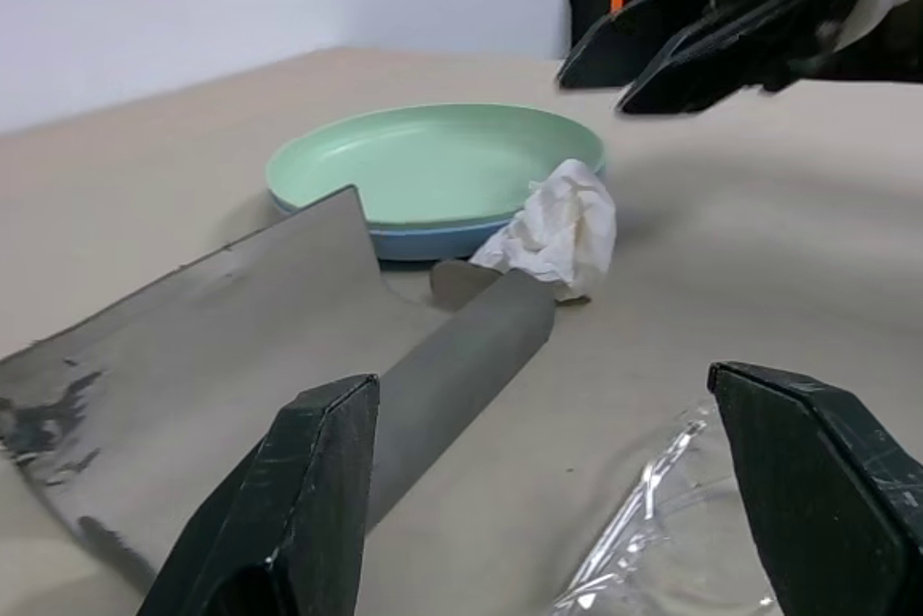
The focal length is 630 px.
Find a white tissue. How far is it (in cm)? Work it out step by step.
Location: (558, 238)
Edge pixels: (522, 208), (604, 275)
Size in the image = √((604 - 522)² + (275 - 208)²) = 106 px
Actual size ≈ 4.4 cm
Depth = focal length × actual size / size in the image = 630 × 4.4 / 106 = 26.2 cm
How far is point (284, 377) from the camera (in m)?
0.23
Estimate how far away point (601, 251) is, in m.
0.26
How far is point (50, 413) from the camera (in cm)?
17.7
